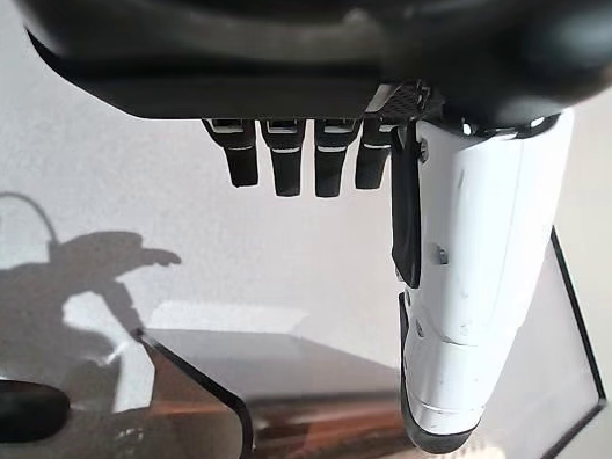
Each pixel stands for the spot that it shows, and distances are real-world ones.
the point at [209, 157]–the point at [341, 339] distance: 44.4 cm.
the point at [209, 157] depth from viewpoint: 70.2 cm.
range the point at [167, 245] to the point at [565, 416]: 147.2 cm.
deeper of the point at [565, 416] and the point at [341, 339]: The point at [565, 416].
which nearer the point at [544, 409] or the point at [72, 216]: The point at [72, 216].
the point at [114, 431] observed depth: 52.8 cm.
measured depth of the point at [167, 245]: 62.5 cm.
